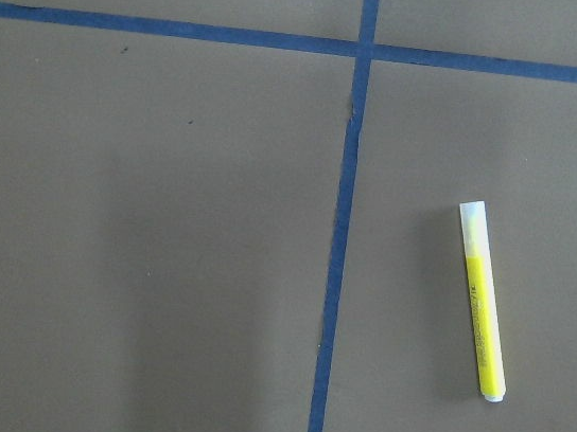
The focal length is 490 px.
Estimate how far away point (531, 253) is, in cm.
32.9
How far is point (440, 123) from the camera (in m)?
0.326
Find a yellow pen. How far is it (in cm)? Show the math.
Position in the image: (474, 221)
Edge pixels: (471, 203), (494, 402)
Size in pixels = sqrt((494 - 471)**2 + (402 - 203)**2) = 200 px
Physical size ~ 13.4 cm
Distance from the camera = focal length * physical size / size in pixels = 490 * 13.4 / 200 = 32.8 cm
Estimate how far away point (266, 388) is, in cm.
33.7
